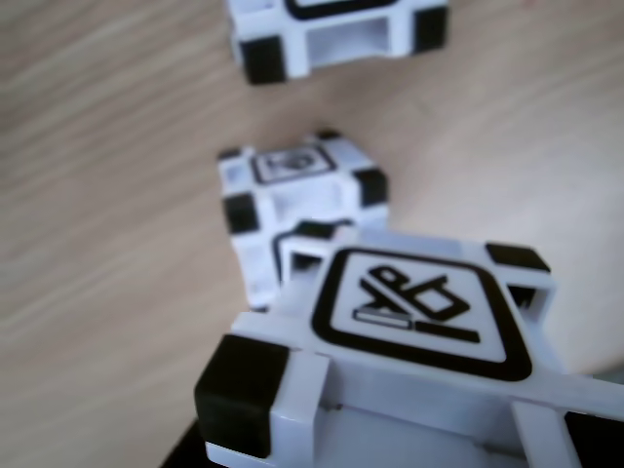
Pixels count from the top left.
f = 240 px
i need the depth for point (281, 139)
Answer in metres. 0.124 metres.
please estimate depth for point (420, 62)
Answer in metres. 0.108 metres.
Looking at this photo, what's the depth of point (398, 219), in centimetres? 13.6 centimetres.
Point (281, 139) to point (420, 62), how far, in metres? 0.073 metres.
